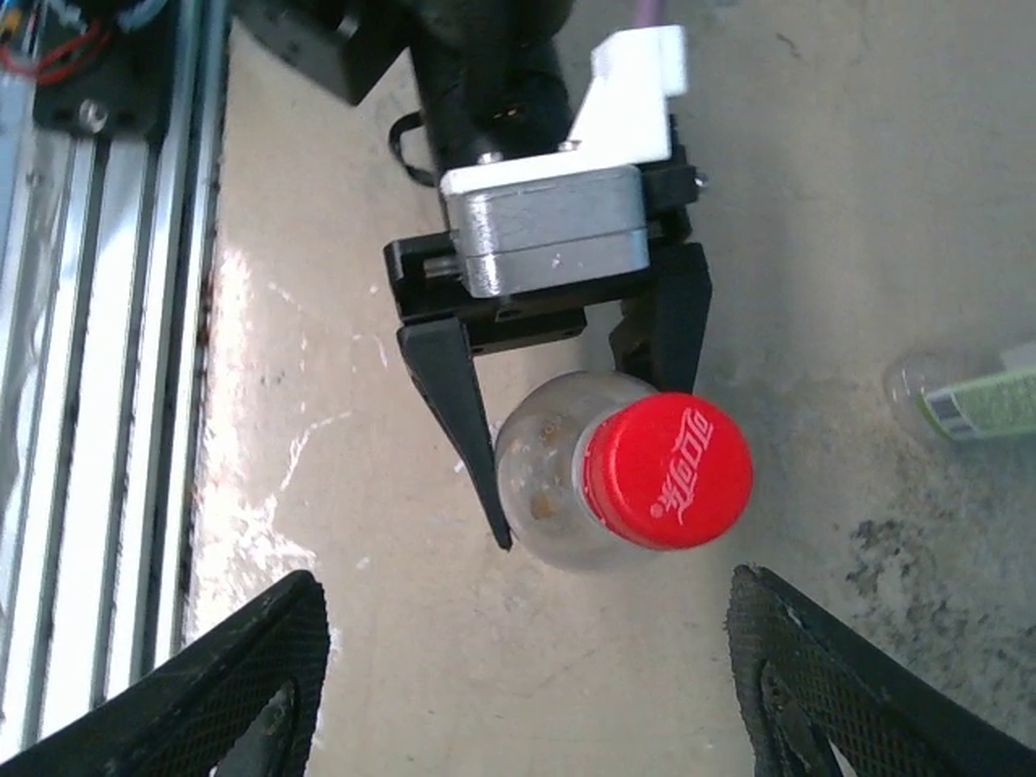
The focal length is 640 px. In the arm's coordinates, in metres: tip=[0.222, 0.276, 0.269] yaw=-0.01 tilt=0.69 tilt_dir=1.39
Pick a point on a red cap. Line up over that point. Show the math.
Red cap: at (667, 465)
Where the gripper would land: (465, 535)
Offset right in the image ≈ 0.028 m
Offset up in the image ≈ 0.021 m
Image right, in the arm's axes = (cos(yaw), sin(yaw)) = (cos(-0.01), sin(-0.01)) = (1.000, -0.010)
Image up, in the arm's axes = (-sin(yaw), cos(yaw)) = (0.010, 1.000)
Move = offset right × image right + offset up × image up = 0.028 × (1.000, -0.010) + 0.021 × (0.010, 1.000) = (0.028, 0.021) m
Goal = tip + move = (0.222, 0.276) + (0.028, 0.021) = (0.250, 0.297) m
Length of the move = √(0.028² + 0.021²) = 0.035 m
Lined up already (within 0.02 m)? 0.035 ≥ 0.02, so no
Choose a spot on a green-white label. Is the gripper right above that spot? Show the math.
Green-white label: at (994, 405)
Where the gripper would land: (465, 535)
Offset right in the image ≈ 0.260 m
Offset up in the image ≈ 0.062 m
Image right, in the arm's axes = (cos(yaw), sin(yaw)) = (cos(-0.01), sin(-0.01)) = (1.000, -0.010)
Image up, in the arm's axes = (-sin(yaw), cos(yaw)) = (0.010, 1.000)
Move = offset right × image right + offset up × image up = 0.260 × (1.000, -0.010) + 0.062 × (0.010, 1.000) = (0.261, 0.059) m
Goal = tip + move = (0.222, 0.276) + (0.261, 0.059) = (0.483, 0.335) m
Length of the move = √(0.261² + 0.059²) = 0.268 m
Lined up (within 0.02 m)? 0.268 ≥ 0.02, so no
